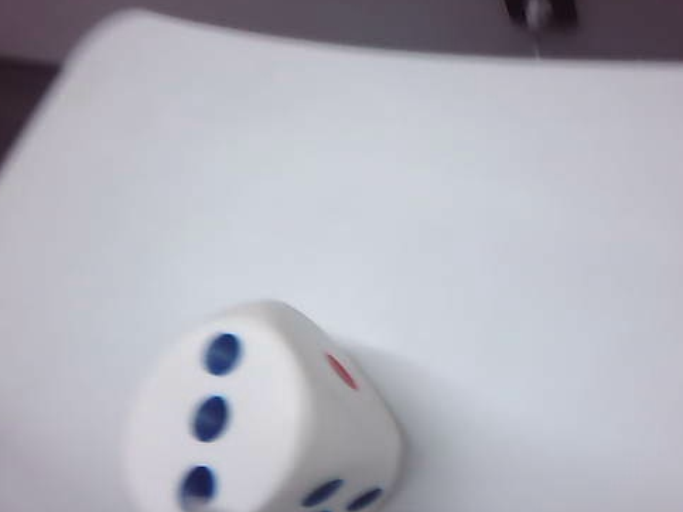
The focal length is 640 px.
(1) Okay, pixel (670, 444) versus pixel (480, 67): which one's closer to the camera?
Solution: pixel (670, 444)
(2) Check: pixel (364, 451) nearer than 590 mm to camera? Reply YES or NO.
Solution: YES.
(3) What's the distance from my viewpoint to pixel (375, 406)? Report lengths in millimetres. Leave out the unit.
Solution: 267
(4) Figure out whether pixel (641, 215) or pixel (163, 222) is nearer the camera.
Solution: pixel (641, 215)
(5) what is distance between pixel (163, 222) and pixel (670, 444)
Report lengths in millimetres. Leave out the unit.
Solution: 309
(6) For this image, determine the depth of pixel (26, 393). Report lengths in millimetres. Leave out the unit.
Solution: 398
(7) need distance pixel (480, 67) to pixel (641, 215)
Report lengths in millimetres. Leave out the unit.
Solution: 128
